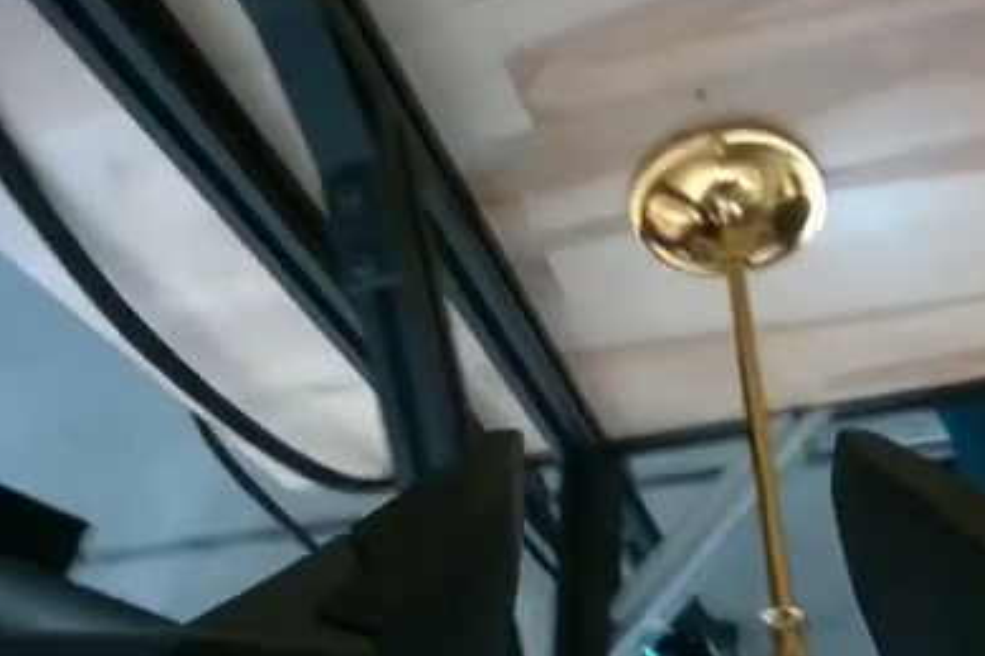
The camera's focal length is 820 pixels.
Input: Which half of a non-mirrored copy of this photo contains the part of the bell-shaped gold holder at column 725, row 203, left or right?
Output: right
Input: Suppose a half-photo thumbnail must exclude the part of the bell-shaped gold holder at column 725, row 203. Which half, right or left, should it show?
Output: left
Input: Suppose a robot must pull the gold stem at column 760, row 436, not push it, so it ends up further off-centre in the image. Which side of the gold stem at column 760, row 436 should the gripper hold, right or left?
Output: right
